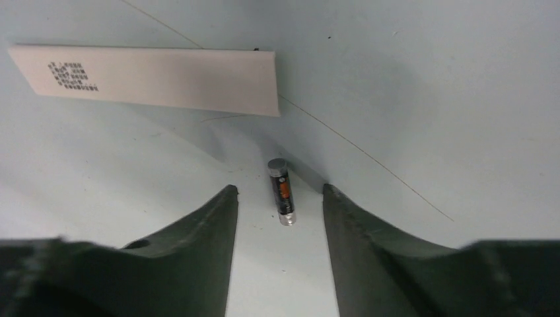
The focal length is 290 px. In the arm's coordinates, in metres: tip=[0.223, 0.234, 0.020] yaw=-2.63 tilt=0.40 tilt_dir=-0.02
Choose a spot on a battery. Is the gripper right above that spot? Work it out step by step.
Battery: pixel (277, 164)
Spot straight below the gripper: (282, 190)
Error right in the picture ≈ -0.005 m
Error up in the picture ≈ 0.014 m
Picture right, in the arm's axes = (cos(yaw), sin(yaw)) = (cos(-2.63), sin(-2.63)) = (-0.872, -0.490)
Picture up, in the arm's axes = (-sin(yaw), cos(yaw)) = (0.490, -0.872)
Move = error right × picture right + error up × picture up = -0.005 × (-0.872, -0.490) + 0.014 × (0.490, -0.872) = (0.011, -0.010) m
Goal = tip + move = (0.223, 0.234) + (0.011, -0.010) = (0.234, 0.224) m
Distance to move = √(0.011² + (-0.010)²) = 0.015 m
Lined up (within 0.02 m)? 0.015 < 0.02, so yes
